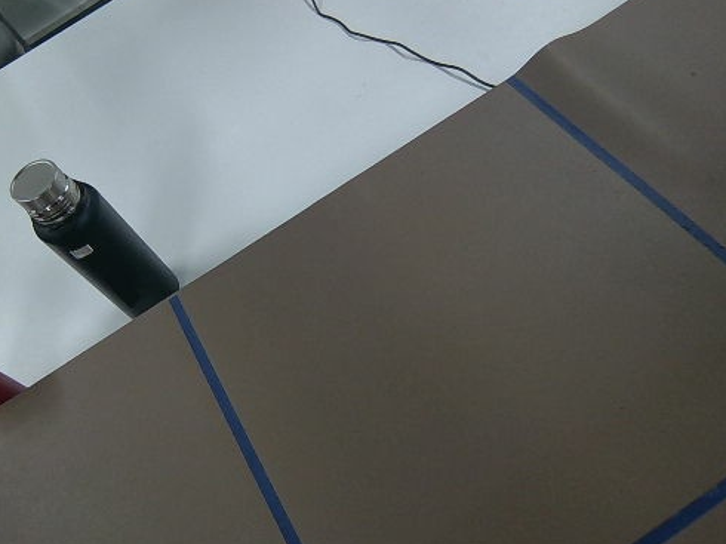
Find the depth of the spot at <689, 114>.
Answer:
Approximately 63.3 centimeters.
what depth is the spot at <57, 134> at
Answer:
The depth is 99.0 centimeters.
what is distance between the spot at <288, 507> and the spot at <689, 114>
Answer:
Somewhere around 48.8 centimeters.
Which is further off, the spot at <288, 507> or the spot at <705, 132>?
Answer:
My answer is the spot at <705, 132>.
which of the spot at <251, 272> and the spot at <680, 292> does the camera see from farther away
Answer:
The farther one is the spot at <251, 272>.
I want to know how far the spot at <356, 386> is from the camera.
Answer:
Its depth is about 57.3 centimeters.
